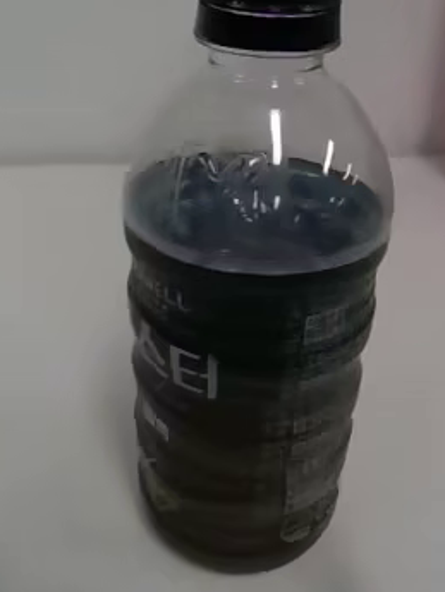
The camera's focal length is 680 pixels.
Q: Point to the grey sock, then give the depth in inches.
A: The camera can't see the grey sock from here.
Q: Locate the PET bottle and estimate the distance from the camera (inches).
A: (258, 256), 5.8 inches
